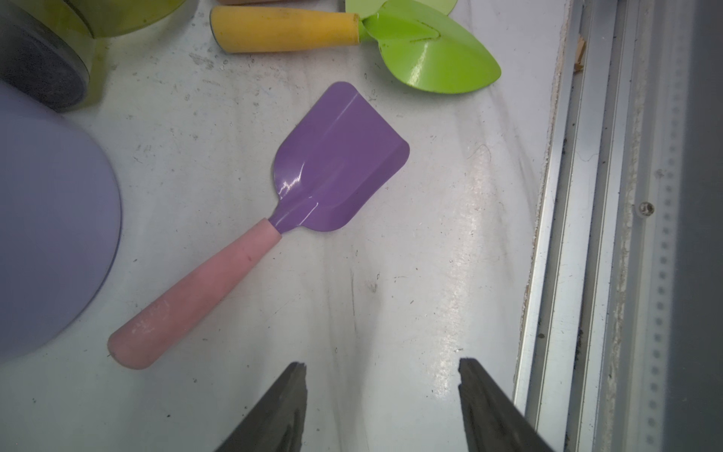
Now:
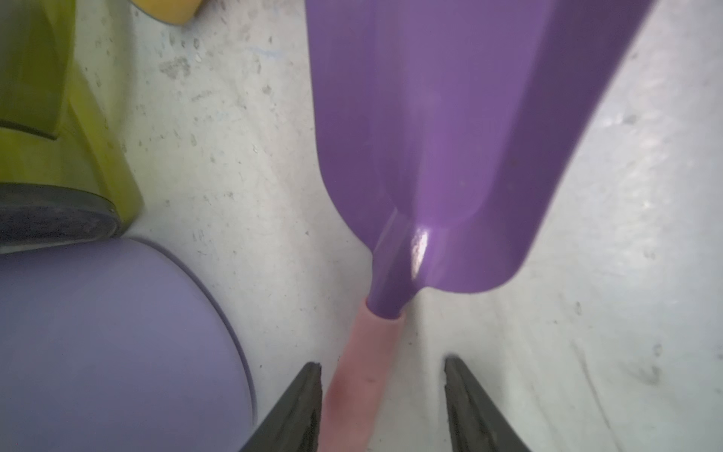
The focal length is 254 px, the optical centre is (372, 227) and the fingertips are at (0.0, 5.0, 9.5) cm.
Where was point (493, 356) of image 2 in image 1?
[315, 271]
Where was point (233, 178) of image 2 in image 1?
[204, 130]
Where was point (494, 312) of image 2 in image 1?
[324, 248]
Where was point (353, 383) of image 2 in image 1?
[239, 255]
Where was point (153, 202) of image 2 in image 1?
[113, 110]
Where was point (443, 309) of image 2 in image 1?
[300, 241]
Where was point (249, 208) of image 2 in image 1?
[205, 150]
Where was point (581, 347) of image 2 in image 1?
[353, 271]
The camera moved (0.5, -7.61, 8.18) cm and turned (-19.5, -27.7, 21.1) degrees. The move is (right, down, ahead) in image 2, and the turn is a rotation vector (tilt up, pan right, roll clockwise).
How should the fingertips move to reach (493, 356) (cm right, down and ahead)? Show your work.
Same point in image 1: (315, 271)
Lens distortion: small
Corrected for the turn = (315, 271) rotated by (19.5, 27.7, -21.1) degrees = (442, 178)
Parallax in y = 178 - 356 = -178 px
Pixels from centre = 178 - 227 = -49 px
Depth = (focal length × move down - pixels from centre × move ahead) / parallax = (254 × (-7.61) - (-49) × 8.18) / (-178) = (-1932.94 - (-400.82)) / (-178) = -1532.12 / (-178) = 8.6 cm
Right of the camera ≈ 4.1 cm
Down from the camera ≈ 4.1 cm
Offset = (right, down, depth) - fingertips = (4.1, 4.1, 8.6) - (0.0, 5.0, 9.5) = (4.1, -0.9, -0.9) cm
Between the fingers? maybe
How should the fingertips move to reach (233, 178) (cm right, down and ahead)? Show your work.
Same point in image 1: (204, 130)
Lens distortion: small
Corrected for the turn = (204, 130) rotated by (19.5, 27.7, -21.1) degrees = (297, 95)
Parallax in y = 95 - 178 = -83 px
Pixels from centre = 95 - 227 = -132 px
Depth = (focal length × move down - pixels from centre × move ahead) / parallax = (254 × (-7.61) - (-132) × 8.18) / (-83) = (-1932.94 - (-1079.76)) / (-83) = -853.18 / (-83) = 10.3 cm
Right of the camera ≈ -5.7 cm
Down from the camera ≈ -1.8 cm
Offset = (right, down, depth) - fingertips = (-5.7, -1.8, 10.3) - (0.0, 5.0, 9.5) = (-5.7, -6.8, 0.8) cm
Between the fingers? no
